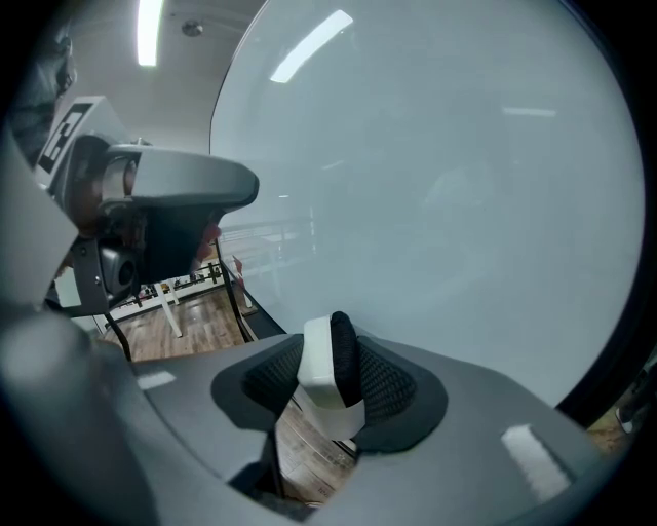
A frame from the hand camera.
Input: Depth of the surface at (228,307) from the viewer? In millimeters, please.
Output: Its depth is about 1712 mm.
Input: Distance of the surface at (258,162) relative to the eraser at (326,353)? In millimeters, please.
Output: approx 271 mm
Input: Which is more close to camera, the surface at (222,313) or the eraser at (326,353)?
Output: The eraser at (326,353) sits closer.
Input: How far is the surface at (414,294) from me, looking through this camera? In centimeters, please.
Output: 9.0 cm, roughly.
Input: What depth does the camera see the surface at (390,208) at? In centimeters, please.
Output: About 8.8 cm.
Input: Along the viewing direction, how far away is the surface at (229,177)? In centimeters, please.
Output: Maybe 7.6 cm.
